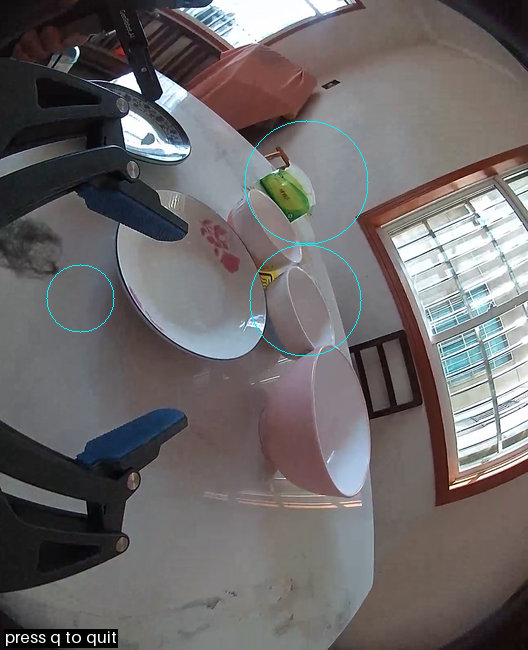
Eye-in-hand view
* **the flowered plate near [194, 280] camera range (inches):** 9
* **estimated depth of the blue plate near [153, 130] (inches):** 10
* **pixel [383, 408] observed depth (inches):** 37
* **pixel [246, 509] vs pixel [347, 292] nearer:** pixel [246, 509]
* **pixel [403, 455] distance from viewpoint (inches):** 32
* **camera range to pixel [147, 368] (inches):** 6
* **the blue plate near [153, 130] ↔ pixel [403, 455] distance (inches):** 50
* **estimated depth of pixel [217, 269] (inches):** 11
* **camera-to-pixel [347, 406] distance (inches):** 10
